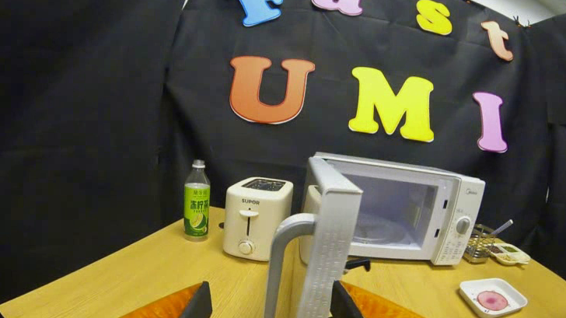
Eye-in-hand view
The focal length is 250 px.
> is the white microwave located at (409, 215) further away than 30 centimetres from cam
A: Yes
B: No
A: Yes
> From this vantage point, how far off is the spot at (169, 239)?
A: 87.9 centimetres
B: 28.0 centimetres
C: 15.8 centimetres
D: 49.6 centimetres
D: 49.6 centimetres
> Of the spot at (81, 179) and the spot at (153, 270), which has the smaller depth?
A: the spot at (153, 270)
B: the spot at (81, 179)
A: the spot at (153, 270)
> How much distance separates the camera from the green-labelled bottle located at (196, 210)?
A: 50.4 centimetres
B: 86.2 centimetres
A: 50.4 centimetres
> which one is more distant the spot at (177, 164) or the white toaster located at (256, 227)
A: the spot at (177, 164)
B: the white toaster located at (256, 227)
A: the spot at (177, 164)
